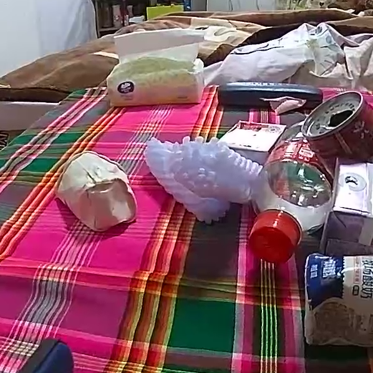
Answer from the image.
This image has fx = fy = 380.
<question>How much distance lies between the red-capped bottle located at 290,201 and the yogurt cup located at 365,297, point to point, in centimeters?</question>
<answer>9.1 centimeters</answer>
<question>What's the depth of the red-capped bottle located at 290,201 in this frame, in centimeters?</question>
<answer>23.7 centimeters</answer>
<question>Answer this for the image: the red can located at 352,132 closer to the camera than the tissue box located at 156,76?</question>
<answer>yes</answer>
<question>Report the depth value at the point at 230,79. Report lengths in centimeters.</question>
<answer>72.8 centimeters</answer>
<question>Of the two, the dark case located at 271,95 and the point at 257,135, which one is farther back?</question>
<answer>the dark case located at 271,95</answer>
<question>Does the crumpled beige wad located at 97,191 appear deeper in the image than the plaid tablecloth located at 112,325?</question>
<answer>yes</answer>
